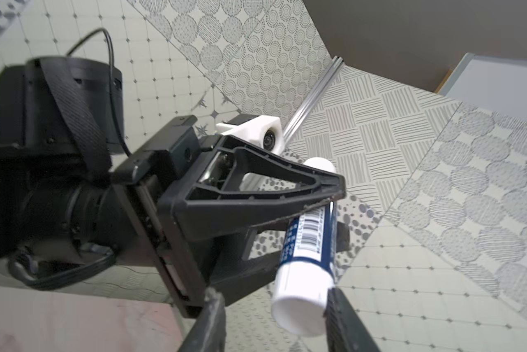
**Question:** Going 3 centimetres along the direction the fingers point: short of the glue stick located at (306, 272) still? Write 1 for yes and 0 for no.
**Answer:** 0

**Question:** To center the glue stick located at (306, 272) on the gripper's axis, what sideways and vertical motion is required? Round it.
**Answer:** 1 centimetre right, 0 centimetres up.

